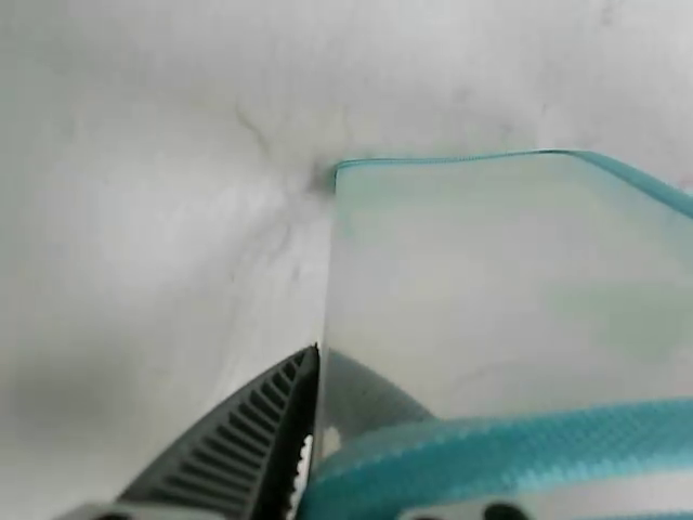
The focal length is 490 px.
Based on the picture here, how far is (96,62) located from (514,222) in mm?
220

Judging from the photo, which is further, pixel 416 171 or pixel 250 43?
pixel 250 43

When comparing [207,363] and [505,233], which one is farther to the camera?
[207,363]

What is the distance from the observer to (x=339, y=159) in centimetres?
25.8

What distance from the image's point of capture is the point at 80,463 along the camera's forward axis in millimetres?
271

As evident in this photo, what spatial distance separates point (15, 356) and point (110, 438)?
6.7cm

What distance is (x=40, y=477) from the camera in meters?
0.272

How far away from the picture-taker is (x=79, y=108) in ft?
0.828

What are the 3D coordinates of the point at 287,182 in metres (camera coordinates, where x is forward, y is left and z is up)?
(0.258, 0.031, 0.041)

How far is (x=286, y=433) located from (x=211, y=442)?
0.013 metres

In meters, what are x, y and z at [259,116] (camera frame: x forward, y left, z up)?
(0.254, 0.045, 0.075)

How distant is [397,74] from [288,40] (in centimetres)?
5.9

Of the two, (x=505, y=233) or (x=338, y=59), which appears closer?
(x=505, y=233)

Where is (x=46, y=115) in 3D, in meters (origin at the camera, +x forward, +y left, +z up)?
(0.252, 0.154, 0.075)

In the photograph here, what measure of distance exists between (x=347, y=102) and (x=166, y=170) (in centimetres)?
10.1

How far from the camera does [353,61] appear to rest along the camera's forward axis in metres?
0.253

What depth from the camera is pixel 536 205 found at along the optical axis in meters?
0.201

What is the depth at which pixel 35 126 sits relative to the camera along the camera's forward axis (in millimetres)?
253

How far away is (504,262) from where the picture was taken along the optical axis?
0.645ft

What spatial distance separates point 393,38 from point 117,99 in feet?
0.476

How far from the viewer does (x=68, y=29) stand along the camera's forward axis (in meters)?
0.248
